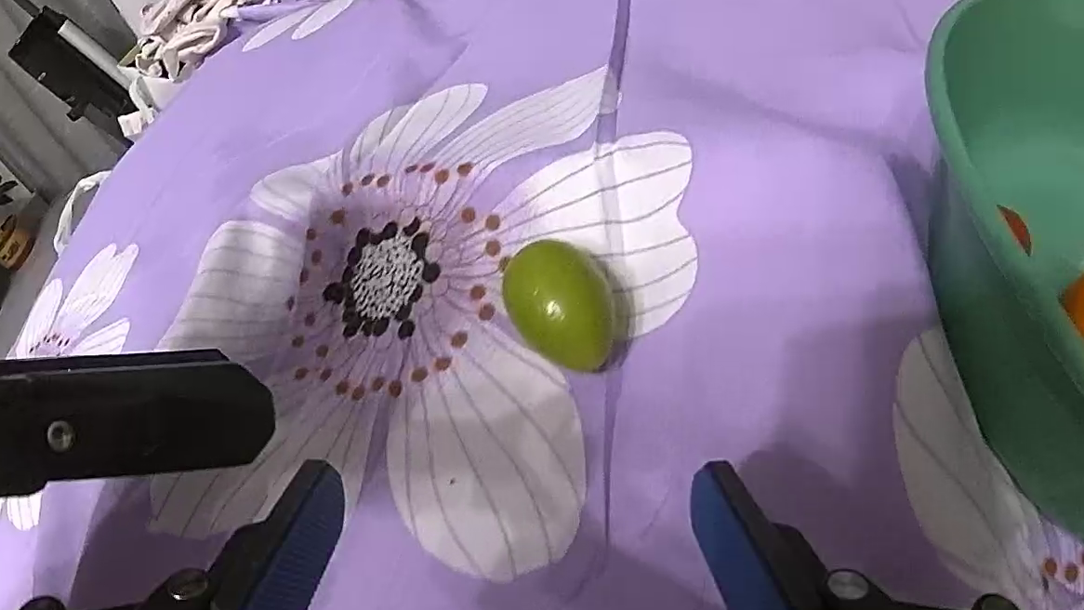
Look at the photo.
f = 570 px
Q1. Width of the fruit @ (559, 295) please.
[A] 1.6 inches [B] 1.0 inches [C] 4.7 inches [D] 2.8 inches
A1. [A] 1.6 inches

